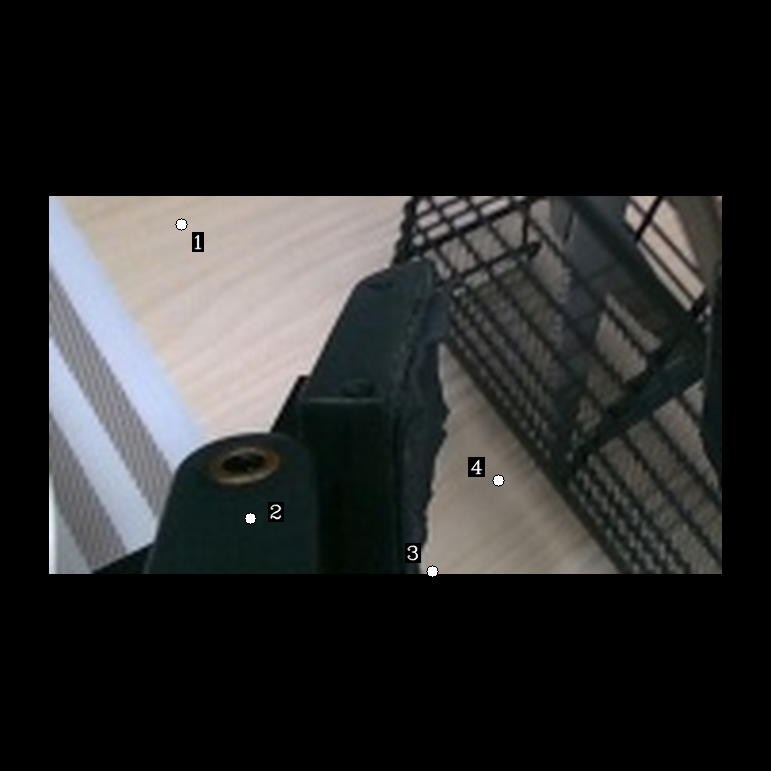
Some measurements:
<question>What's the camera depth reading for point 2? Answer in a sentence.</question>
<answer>I'd estimate 0.067 metres.</answer>
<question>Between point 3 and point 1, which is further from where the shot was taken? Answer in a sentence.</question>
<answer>Point 1, it's more distant.</answer>
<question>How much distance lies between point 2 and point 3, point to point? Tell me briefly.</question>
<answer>~0.224 metres</answer>
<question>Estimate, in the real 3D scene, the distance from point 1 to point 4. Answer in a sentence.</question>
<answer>I'd say 0.159 metres.</answer>
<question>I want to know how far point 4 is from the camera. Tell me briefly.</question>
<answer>Approximately 0.301 metres.</answer>
